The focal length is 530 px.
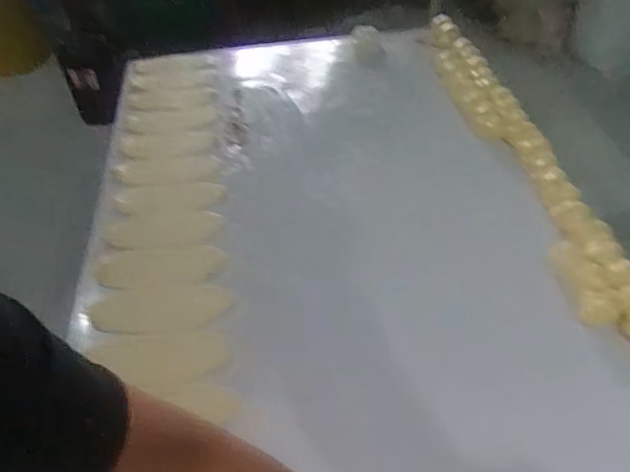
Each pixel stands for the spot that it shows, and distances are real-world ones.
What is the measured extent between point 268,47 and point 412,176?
1.711 ft

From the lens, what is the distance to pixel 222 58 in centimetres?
128.9

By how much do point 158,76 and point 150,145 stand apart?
272 mm

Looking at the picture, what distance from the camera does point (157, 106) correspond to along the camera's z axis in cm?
111.7

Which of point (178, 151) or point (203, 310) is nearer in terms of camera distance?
point (203, 310)

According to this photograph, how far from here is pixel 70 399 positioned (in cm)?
32.4

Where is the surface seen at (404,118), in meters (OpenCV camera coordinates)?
(0.174, -0.229, 1.023)

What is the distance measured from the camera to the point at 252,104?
3.745ft

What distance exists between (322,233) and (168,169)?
13.04 inches

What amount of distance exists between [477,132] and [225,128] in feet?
1.590

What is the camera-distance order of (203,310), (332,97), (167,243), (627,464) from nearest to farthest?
(627,464), (203,310), (167,243), (332,97)

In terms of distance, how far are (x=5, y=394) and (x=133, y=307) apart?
1.406 feet

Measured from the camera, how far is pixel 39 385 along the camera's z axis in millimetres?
319

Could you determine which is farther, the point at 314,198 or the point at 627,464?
the point at 314,198

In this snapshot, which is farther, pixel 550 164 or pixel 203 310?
pixel 550 164

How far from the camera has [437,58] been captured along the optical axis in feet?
3.769

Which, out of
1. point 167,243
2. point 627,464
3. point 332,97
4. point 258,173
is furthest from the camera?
point 332,97

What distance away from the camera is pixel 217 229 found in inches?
33.54

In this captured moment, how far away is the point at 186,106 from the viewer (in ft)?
3.601

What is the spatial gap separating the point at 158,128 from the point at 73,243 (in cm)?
32.2

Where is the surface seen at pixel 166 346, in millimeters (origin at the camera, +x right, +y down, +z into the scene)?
(-198, 148, 706)

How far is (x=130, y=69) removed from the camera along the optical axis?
123.0cm

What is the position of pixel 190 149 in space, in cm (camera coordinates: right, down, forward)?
(-23.9, -16.6, 101.0)
